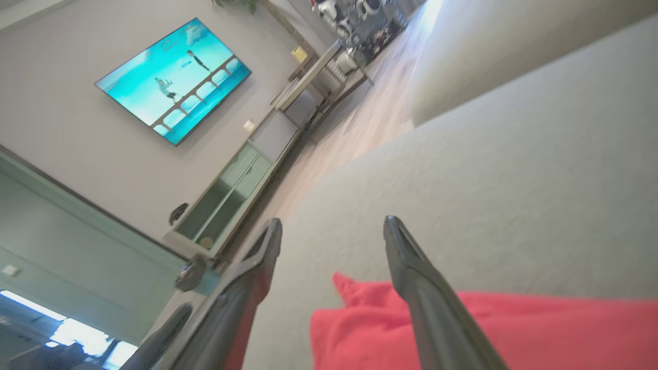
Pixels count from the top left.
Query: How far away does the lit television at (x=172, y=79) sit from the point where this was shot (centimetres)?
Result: 220 cm
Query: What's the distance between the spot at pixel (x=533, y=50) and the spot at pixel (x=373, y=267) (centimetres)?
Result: 41 cm
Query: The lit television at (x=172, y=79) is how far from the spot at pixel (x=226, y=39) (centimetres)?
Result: 83 cm
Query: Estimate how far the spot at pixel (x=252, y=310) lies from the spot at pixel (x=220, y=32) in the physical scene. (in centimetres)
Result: 333 cm
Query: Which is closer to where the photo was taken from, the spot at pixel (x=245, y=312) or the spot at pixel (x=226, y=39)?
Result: The spot at pixel (x=245, y=312)
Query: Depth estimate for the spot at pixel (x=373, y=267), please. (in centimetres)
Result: 24 cm
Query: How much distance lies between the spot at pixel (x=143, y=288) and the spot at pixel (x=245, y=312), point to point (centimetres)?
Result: 270 cm
